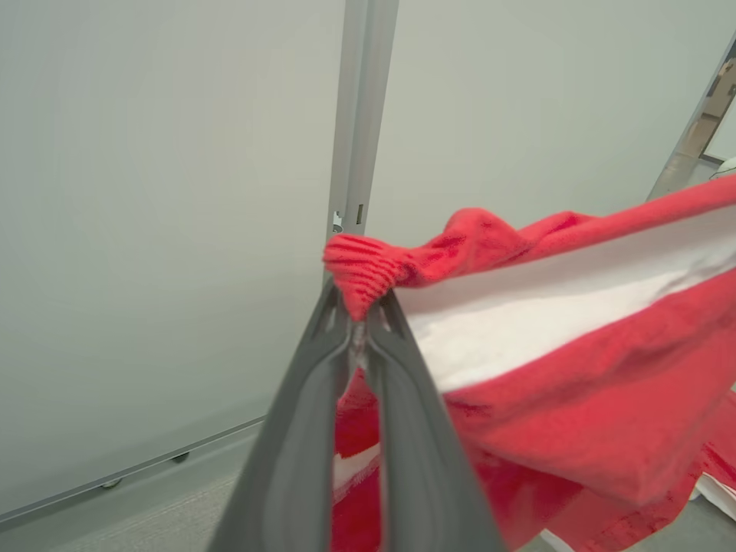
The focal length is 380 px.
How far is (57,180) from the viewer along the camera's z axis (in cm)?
34.0

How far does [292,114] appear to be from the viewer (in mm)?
431

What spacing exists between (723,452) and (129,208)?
717 millimetres

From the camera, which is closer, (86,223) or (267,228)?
(86,223)

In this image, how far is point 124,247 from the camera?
411mm

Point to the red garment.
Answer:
(543, 383)

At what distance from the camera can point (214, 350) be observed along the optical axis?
0.569m

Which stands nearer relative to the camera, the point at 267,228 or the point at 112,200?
the point at 112,200

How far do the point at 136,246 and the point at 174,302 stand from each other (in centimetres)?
9.9

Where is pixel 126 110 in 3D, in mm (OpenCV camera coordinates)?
(-235, -162, 339)

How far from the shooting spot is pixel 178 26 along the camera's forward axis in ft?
1.065

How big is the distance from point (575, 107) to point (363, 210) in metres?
0.483

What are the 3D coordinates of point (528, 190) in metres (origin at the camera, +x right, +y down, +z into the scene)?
(0.333, -0.178, 0.785)

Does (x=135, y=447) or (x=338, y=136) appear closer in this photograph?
(x=338, y=136)

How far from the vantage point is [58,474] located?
1.752 ft

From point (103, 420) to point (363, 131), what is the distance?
56.7cm

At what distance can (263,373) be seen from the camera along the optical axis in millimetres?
657

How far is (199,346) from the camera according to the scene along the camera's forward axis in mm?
549
